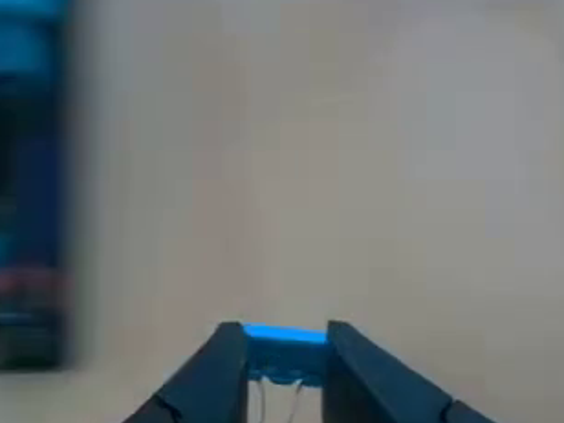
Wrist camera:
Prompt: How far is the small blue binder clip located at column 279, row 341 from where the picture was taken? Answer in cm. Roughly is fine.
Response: 10 centimetres

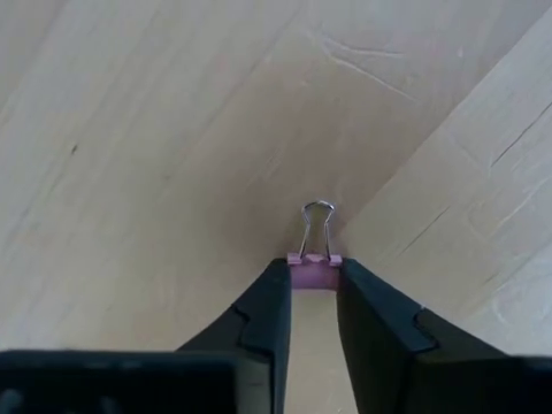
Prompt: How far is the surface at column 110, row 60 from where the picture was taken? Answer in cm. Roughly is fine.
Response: 10 centimetres

